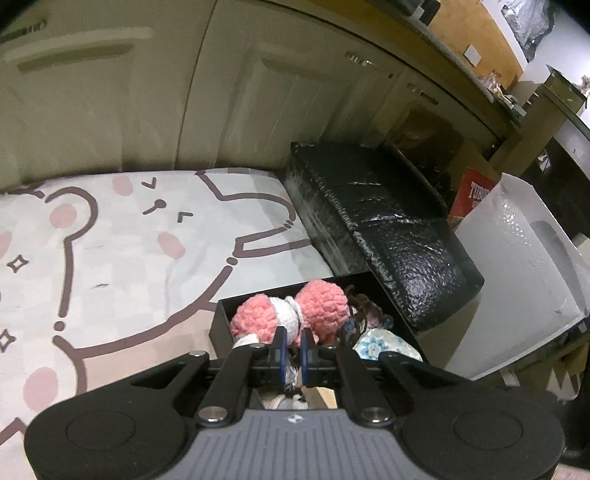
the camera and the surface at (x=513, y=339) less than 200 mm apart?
no
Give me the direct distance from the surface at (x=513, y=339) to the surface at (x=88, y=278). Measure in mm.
692 mm
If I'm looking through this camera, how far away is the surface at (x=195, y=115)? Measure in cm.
34.2 cm
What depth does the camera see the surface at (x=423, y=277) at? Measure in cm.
35.0 cm
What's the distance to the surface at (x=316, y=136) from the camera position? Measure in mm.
472 mm
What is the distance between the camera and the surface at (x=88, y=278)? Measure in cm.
24.8 cm
